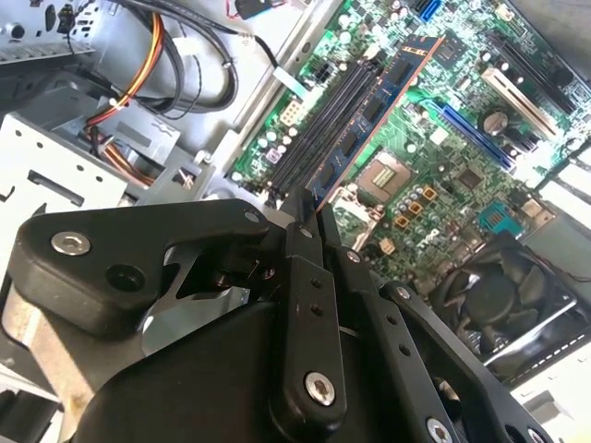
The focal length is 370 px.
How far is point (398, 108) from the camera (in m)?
0.308
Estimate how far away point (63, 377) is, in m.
0.061
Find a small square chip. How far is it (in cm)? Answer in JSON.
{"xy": [468, 177], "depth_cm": 33.8}
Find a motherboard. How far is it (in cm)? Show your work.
Pixel: (444, 174)
Edges: (311, 52), (552, 214)
Apparent size = sqrt((552 - 311)**2 + (214 - 52)**2) = 290 px
Actual size ~ 25.3 cm
Distance = focal length * actual size / apparent size = 370 * 25.3 / 290 = 32.3 cm
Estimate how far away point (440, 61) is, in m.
0.291
